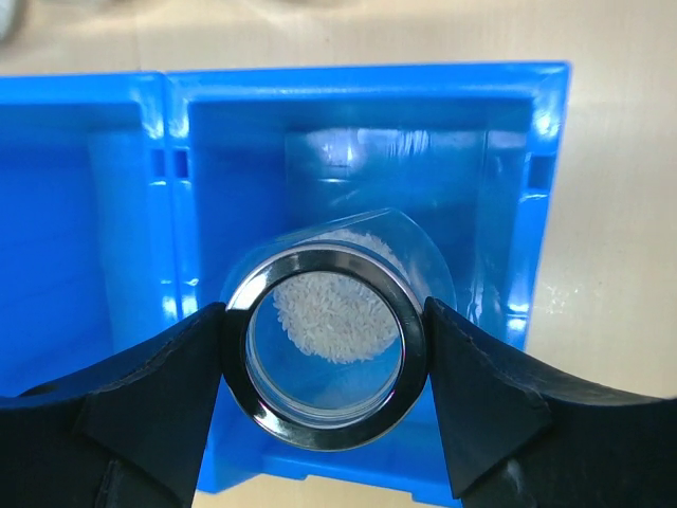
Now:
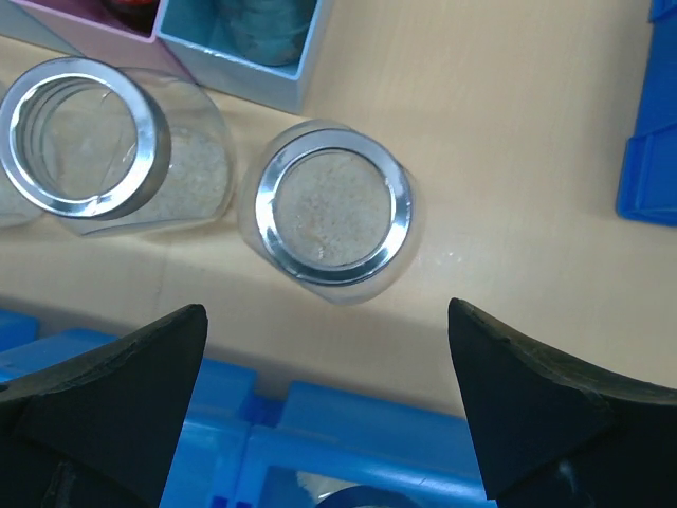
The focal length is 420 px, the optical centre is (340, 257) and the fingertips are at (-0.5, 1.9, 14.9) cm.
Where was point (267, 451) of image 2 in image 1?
[186, 88]
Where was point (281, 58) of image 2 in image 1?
out of view
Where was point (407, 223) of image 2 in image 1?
out of view
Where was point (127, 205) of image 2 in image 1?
out of view
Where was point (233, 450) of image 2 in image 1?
[153, 94]
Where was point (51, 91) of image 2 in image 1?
out of view
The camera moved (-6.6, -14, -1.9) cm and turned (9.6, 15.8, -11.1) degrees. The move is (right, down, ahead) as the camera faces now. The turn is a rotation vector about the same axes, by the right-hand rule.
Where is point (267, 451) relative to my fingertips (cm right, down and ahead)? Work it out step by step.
In image 1: (186, 88)
Lens distortion: small
Corrected for the turn = (186, 88) rotated by (-9.6, -15.8, 11.1) degrees = (86, 108)
Disparity in y = 108 - 451 = -343 px
Pixels from centre = 108 - 257 = -149 px
Depth = (focal length * move down - pixels from centre * move ahead) / disparity = (420 * (-14) - (-149) * (-1.9)) / (-343) = (-5880 - 283.1) / (-343) = -6163.1 / (-343) = 18.0 cm
Right of the camera = (x - centre x) * depth / focal length = (267 - 340) * 18.0 / 420 = -3.1 cm
Down from the camera = (y - centre y) * depth / focal length = (451 - 257) * 18.0 / 420 = 8.3 cm
Offset = (right, down, depth) - fingertips = (-3.1, 8.3, 18.0) - (-0.5, 1.9, 14.9) = (-2.6, 6.4, 3.1) cm
Would the fingertips close on that exact spot? no
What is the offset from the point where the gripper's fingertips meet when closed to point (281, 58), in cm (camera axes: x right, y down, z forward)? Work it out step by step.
In image 1: out of view, so can't triangulate
Depth by eye: about 25.9 cm
Right of the camera = (x - centre x) * depth / focal length = (281 - 340) * 25.9 / 420 = -3.6 cm
Down from the camera = (y - centre y) * depth / focal length = (58 - 257) * 25.9 / 420 = -12.3 cm
Offset = (right, down, depth) - fingertips = (-3.6, -12.3, 25.9) - (-0.5, 1.9, 14.9) = (-3.1, -14.2, 11.0) cm
Would the fingertips close on that exact spot? no
